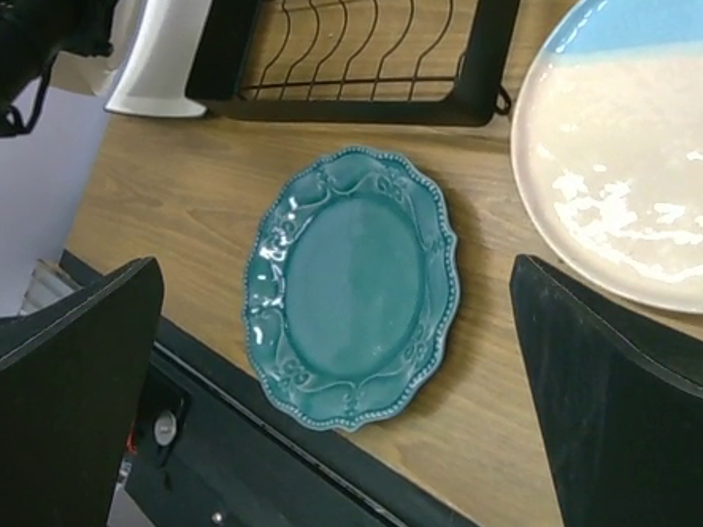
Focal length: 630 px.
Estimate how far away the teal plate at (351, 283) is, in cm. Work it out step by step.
True span ≈ 19.9 cm
Edge pixels: (351, 148), (351, 429)
Span in pixels = 429 − 148 = 281 px
Depth = focal length × true span / span in pixels = 630 × 19.9 / 281 = 44.6 cm
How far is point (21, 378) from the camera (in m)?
0.088
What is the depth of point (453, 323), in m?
0.408
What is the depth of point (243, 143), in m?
0.599
